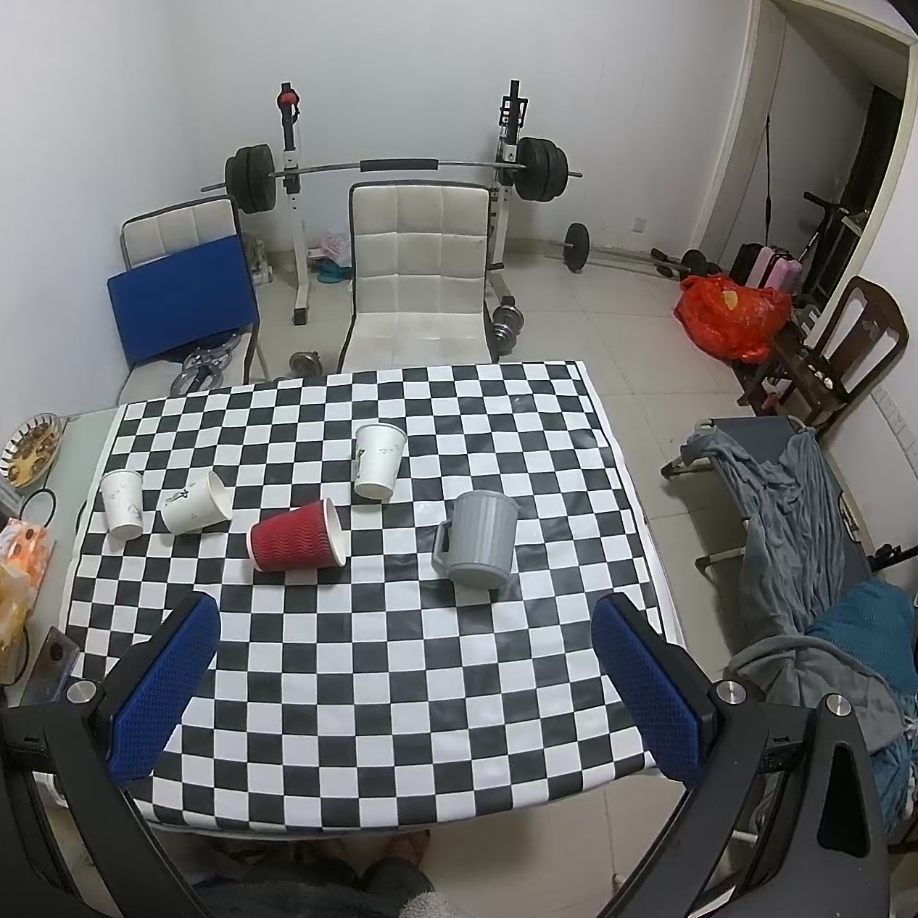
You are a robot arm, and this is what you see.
[request] To help a person at the camera spot the red ribbed paper cup at (296, 534), should I tell them it's left or right of the grey mug?
(a) left
(b) right
[reply] a
[request] From the viewpoint of someone standing in front of the camera but facing away from the lens, on which side, left or right, does the red ribbed paper cup at (296, 534) sit relative to the grey mug?
(a) left
(b) right
[reply] a
